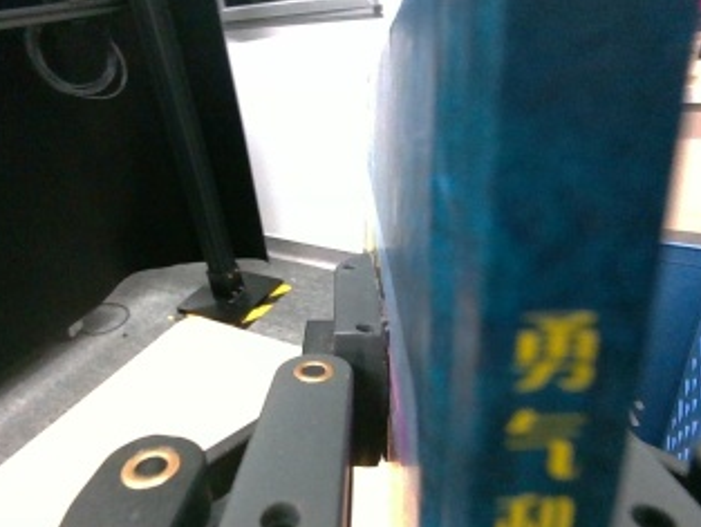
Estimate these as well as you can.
Tell me the distance from the camera to point 200,272. I need it in metres. Digits only.
2.09

Please report the distance between the lens and point 162,211. I need it in metres. Digits only.
1.76

Checking: how far is point 27,79 from my camera right now (metres)? Digits only.
1.31

